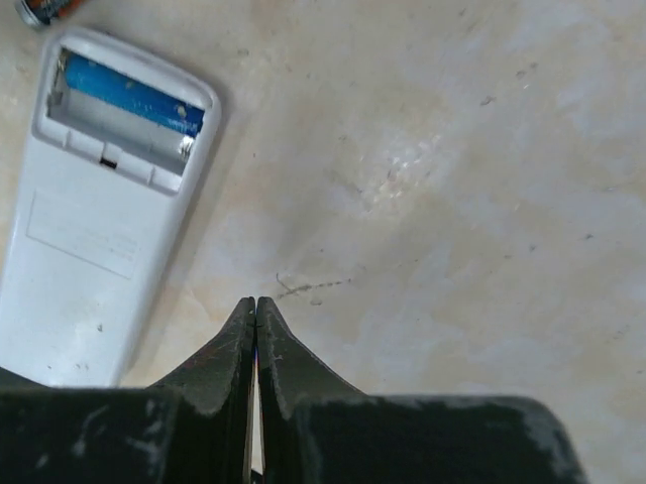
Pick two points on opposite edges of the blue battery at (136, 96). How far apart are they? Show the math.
Real span ≈ 4.3 cm
Edge pixels: (65, 67), (202, 124)
Span in pixels = √((202 - 65)² + (124 - 67)²) = 148 px
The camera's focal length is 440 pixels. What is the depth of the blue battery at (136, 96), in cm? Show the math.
Distance from the camera = focal length × real span / span in pixels = 440 × 4.3 / 148 = 12.8 cm
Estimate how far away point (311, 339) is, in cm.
17.5
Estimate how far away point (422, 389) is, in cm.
18.1
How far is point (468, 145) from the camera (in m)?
0.14
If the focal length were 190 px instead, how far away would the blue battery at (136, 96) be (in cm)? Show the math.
Distance from the camera = focal length × real span / span in pixels = 190 × 4.3 / 148 = 5.5 cm
